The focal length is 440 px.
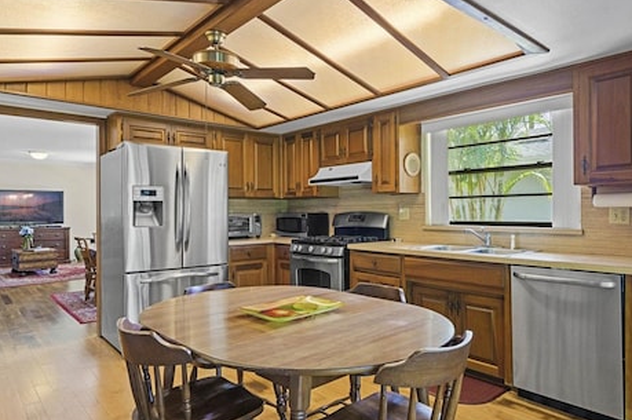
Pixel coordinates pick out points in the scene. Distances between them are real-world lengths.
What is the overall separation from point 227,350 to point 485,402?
6.28ft

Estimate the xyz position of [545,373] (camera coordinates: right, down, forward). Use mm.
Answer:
(1373, 977, 2511)

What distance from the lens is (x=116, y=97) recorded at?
4016 millimetres

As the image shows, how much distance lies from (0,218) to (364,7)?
10429 mm

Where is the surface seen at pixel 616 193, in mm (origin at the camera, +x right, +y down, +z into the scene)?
(1819, -100, 2520)

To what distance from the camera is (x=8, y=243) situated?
389 inches

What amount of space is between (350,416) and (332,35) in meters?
2.25

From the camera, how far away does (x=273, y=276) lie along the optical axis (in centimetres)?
486

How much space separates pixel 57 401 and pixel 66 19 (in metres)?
2.29

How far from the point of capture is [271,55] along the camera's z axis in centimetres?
327

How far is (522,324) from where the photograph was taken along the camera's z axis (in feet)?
8.59

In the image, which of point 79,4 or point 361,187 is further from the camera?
point 361,187

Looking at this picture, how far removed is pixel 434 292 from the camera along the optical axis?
3.15m

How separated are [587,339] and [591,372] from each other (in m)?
0.18

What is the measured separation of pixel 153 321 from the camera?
188 cm

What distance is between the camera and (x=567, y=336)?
2.39 m

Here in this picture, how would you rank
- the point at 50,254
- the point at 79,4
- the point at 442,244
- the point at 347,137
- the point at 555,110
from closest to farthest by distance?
the point at 79,4 → the point at 555,110 → the point at 442,244 → the point at 347,137 → the point at 50,254

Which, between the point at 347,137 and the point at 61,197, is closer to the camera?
the point at 347,137

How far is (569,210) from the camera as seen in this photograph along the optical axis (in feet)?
9.80

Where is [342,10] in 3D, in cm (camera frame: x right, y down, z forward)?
(16, -115, 252)

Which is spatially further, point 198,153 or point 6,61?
point 198,153

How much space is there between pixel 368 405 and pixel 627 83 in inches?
89.5

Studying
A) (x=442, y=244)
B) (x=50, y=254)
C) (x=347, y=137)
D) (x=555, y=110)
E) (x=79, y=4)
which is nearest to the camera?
(x=79, y=4)
